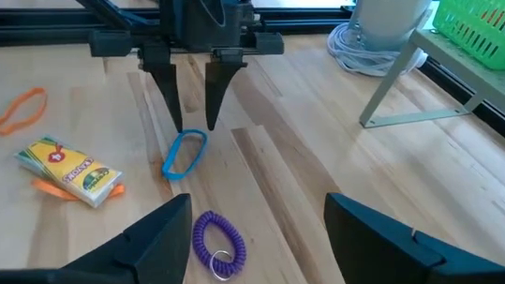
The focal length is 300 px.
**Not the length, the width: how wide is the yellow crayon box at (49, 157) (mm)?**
38 mm

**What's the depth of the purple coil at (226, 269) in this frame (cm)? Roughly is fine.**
25 cm

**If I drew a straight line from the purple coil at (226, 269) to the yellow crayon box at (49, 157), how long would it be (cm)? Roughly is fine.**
20 cm

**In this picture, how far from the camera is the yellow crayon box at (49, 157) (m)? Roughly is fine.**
0.28 m

